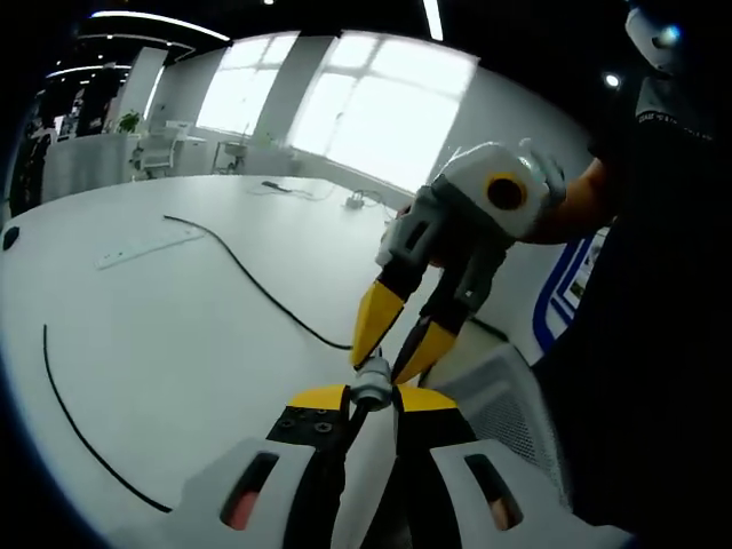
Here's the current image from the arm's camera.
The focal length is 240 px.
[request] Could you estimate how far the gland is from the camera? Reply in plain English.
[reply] The distance between the camera and the gland comes out to 0.12 meters.
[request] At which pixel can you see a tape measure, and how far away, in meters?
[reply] I can't see the tape measure here.
